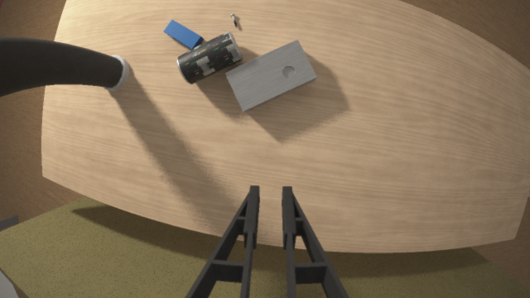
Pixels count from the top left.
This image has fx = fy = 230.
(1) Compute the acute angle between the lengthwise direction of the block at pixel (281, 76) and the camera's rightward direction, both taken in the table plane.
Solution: 25 degrees
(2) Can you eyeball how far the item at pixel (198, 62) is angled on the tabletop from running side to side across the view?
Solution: 23 degrees
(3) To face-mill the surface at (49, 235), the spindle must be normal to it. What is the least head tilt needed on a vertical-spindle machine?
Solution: 90 degrees
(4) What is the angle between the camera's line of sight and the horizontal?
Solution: 83 degrees
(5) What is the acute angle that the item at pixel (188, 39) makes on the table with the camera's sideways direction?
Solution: 35 degrees
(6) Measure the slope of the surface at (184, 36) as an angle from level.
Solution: 0 degrees
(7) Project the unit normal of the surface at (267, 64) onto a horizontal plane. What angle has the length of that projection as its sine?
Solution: 0 degrees
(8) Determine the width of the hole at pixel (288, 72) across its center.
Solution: 1 in
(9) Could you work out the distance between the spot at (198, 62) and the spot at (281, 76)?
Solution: 6 in
